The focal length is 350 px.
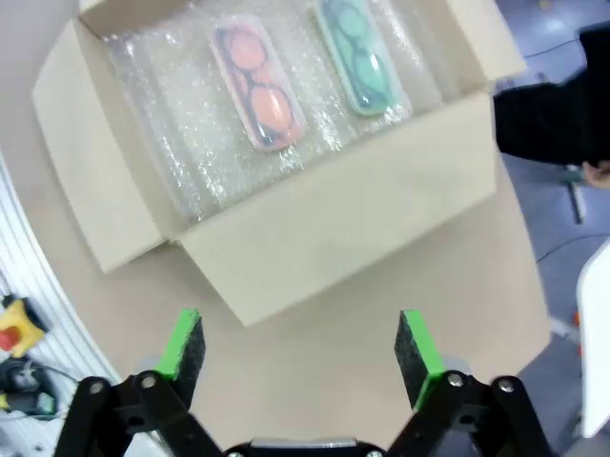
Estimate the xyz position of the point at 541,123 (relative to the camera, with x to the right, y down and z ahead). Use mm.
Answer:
(552, -263, 642)

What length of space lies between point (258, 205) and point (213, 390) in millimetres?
267

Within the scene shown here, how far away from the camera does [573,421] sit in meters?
1.782

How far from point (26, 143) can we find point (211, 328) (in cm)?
34.5

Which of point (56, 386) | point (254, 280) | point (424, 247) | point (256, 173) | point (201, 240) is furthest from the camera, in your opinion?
point (56, 386)

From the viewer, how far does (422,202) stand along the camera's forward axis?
1.145 feet

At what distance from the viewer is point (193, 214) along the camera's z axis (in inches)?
14.29

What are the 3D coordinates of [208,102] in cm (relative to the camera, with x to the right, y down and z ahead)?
(-10.7, -14.6, 34.9)

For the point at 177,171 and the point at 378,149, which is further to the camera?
the point at 177,171

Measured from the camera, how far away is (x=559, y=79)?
144.3 centimetres

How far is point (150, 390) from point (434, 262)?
401 mm

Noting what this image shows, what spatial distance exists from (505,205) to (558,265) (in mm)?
1549

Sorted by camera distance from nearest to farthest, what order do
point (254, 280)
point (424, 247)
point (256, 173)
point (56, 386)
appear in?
point (254, 280), point (256, 173), point (424, 247), point (56, 386)

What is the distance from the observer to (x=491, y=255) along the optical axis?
0.441m

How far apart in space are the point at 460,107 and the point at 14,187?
0.542m

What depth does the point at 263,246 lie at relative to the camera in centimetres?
31.2

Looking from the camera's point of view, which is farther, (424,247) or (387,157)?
(424,247)

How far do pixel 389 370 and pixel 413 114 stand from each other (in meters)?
0.333

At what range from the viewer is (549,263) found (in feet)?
4.947

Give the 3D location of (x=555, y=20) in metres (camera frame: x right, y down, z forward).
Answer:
(1.536, -1.325, 1.401)

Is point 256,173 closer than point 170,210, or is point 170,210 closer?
point 170,210

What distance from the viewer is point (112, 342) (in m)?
0.378

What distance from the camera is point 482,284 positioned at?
44.4 centimetres
